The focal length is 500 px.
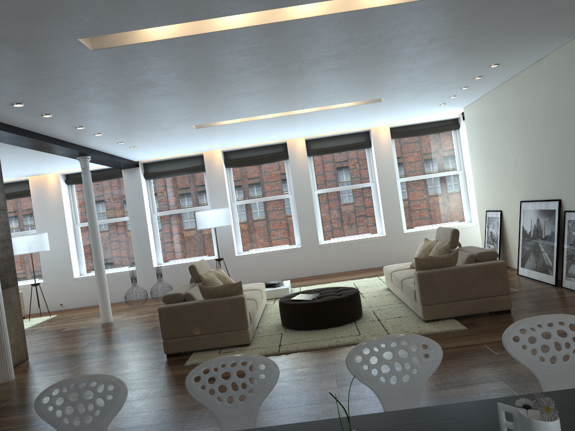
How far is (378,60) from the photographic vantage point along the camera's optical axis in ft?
18.2

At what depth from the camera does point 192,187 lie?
11.3 meters

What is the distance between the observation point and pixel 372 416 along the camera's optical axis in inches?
66.7

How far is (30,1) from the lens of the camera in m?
3.13

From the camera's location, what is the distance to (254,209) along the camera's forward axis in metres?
11.2

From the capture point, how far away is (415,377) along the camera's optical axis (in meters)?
2.20

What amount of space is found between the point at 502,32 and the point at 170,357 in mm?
5028

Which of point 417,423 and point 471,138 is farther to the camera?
point 471,138

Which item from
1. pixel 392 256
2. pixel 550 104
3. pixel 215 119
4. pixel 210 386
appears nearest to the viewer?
pixel 210 386

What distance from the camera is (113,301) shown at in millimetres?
10976

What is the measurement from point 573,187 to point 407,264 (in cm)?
260

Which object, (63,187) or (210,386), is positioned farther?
(63,187)

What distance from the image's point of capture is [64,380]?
7.63 ft

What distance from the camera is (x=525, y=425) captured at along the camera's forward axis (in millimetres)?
1158

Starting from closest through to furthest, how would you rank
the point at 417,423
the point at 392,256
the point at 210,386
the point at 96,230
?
the point at 417,423 < the point at 210,386 < the point at 96,230 < the point at 392,256

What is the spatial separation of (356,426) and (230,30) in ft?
11.0

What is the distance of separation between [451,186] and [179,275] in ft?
20.7

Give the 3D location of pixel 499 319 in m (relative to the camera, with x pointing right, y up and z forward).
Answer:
(2.29, -1.12, 5.39)

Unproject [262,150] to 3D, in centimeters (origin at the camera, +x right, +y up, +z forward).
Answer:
(-56, 146, 1112)

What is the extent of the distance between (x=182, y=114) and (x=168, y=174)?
444 centimetres

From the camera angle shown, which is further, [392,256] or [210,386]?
[392,256]

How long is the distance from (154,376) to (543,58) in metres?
6.12

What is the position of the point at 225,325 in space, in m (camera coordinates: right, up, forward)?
(-0.70, -1.25, 5.63)
